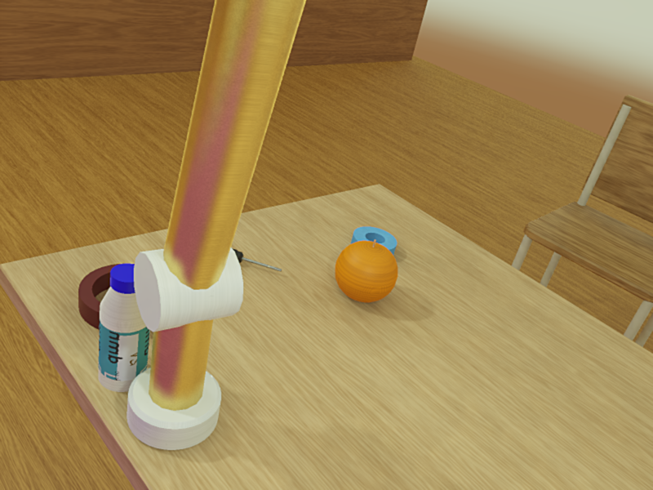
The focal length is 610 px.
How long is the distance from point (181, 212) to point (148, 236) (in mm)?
436

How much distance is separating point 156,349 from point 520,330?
0.520 meters

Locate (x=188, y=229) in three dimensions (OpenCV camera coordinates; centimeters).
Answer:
(-9.9, -1.1, 43.5)

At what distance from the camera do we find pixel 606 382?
2.534ft

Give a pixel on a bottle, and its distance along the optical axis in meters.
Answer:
(122,332), 0.557 meters

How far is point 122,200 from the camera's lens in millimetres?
2407

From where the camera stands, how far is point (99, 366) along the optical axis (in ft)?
1.932

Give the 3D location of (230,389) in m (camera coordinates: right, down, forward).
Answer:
(-0.099, 0.150, 0.627)

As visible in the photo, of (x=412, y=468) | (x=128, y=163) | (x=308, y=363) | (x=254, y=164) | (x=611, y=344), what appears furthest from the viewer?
(x=128, y=163)

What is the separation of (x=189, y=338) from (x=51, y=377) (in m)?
1.245

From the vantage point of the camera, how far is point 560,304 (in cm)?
91.7

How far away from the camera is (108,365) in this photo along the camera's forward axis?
578 mm

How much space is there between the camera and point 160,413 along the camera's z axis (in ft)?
1.762

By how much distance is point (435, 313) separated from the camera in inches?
32.54

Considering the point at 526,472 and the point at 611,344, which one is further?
the point at 611,344

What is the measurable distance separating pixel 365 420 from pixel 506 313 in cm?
33.1

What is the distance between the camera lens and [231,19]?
0.337 m

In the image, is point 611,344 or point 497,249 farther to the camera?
point 497,249
